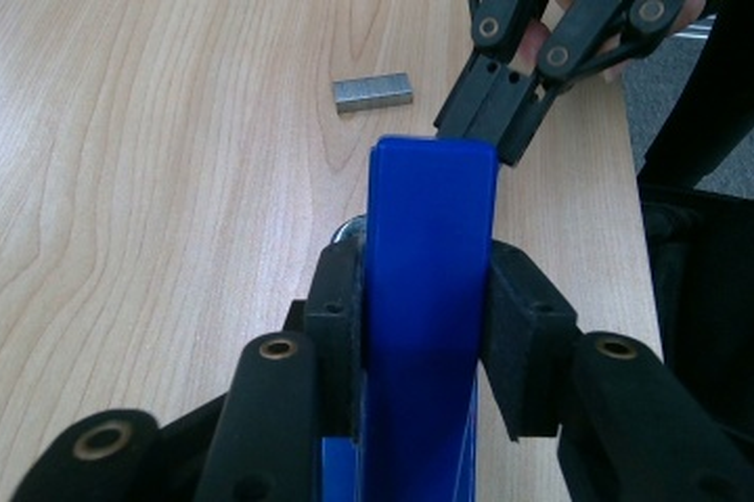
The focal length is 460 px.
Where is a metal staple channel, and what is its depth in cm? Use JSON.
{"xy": [382, 90], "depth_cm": 21.0}
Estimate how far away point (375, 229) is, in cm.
7.6
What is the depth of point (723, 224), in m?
0.26
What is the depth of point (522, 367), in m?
0.07
